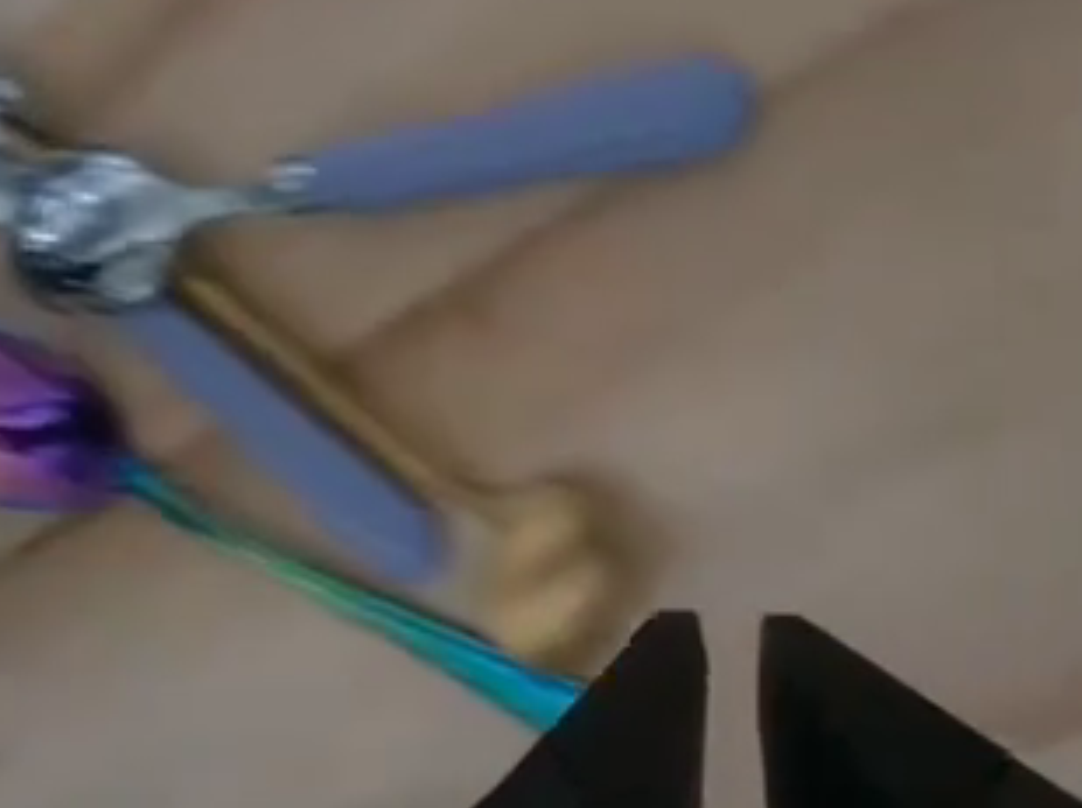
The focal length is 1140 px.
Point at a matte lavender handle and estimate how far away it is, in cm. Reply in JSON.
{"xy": [649, 117], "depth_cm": 20.8}
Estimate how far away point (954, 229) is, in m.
0.207
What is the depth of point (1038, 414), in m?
0.213
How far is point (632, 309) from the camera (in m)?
0.224
